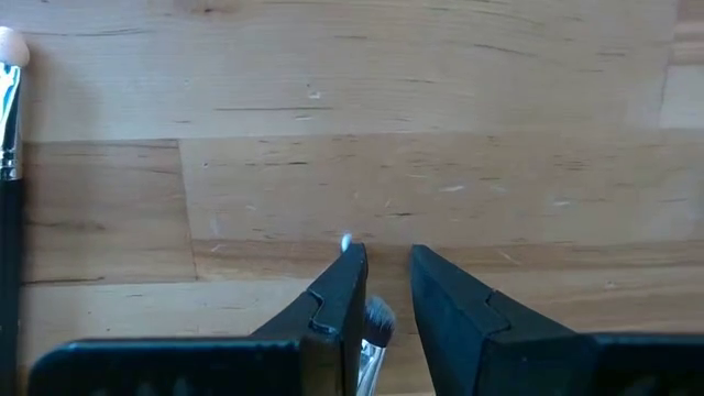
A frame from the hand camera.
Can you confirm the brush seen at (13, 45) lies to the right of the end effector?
Nope
